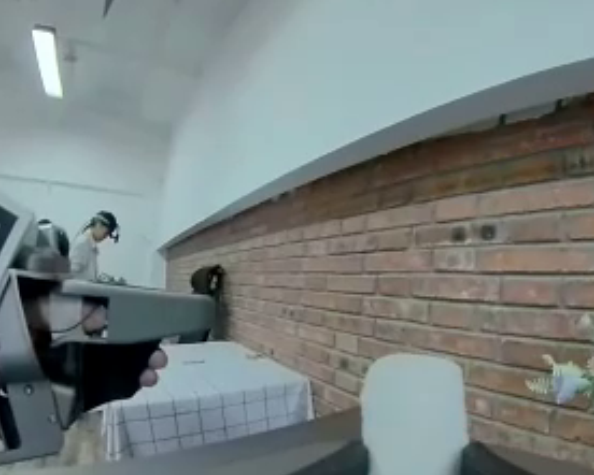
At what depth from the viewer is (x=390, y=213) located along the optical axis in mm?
819

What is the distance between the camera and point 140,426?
0.800 meters

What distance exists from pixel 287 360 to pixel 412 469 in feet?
3.946

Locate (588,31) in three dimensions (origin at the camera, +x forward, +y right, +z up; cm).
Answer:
(30.9, 37.9, 32.6)

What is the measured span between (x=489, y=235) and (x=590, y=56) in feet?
1.184

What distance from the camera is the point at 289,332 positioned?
122.5 cm

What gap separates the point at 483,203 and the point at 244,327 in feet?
4.465

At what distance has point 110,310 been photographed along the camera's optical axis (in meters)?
0.192

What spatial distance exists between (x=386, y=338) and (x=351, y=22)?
0.900 m

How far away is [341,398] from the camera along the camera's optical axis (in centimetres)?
90.0

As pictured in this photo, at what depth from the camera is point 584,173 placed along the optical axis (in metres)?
0.401

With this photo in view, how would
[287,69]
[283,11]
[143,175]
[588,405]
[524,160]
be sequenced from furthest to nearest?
[143,175] > [283,11] > [287,69] > [524,160] > [588,405]

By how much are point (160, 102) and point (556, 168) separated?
182.97 inches

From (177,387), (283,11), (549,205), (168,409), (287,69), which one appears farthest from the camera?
(283,11)

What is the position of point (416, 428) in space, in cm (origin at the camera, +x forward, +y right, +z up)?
(8.6, 3.5, -6.1)

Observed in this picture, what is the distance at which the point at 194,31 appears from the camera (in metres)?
2.923

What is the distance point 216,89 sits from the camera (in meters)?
2.414

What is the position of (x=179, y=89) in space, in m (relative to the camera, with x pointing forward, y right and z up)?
(3.907, -1.435, 1.731)

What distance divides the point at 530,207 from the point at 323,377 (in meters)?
0.796

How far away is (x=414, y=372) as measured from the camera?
9.6cm

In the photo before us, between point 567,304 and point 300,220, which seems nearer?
point 567,304

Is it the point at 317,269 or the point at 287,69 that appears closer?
the point at 317,269

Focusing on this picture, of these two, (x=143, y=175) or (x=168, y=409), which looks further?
(x=143, y=175)
